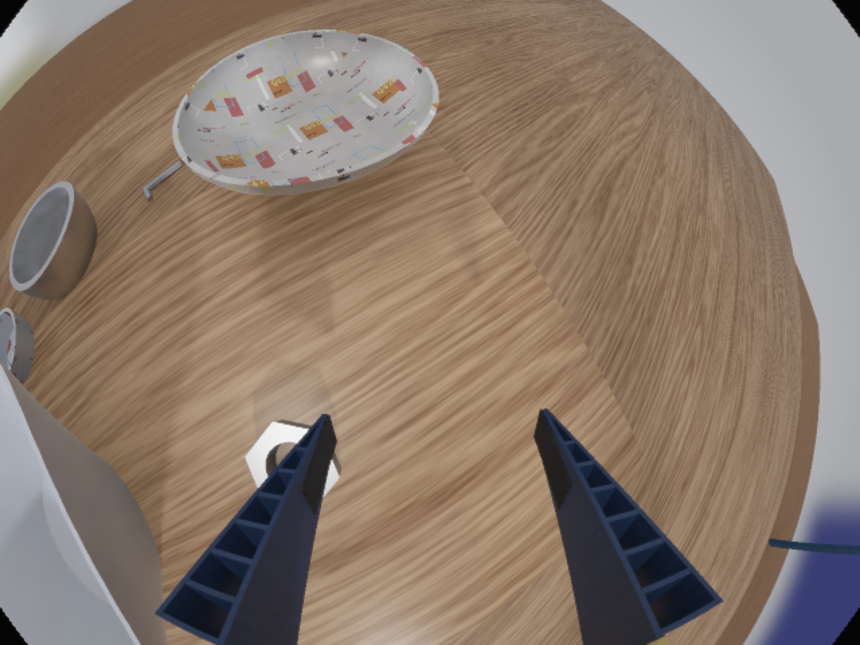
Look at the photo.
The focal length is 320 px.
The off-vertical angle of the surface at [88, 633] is 30°.
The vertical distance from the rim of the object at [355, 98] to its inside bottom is 38mm.
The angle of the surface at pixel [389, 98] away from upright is 56°.
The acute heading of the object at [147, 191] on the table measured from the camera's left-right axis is 43°.
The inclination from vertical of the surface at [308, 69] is 55°.
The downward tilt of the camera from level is 71°.
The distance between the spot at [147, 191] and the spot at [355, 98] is 166mm.
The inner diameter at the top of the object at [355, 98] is 161mm.
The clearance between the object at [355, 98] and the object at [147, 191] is 31mm.
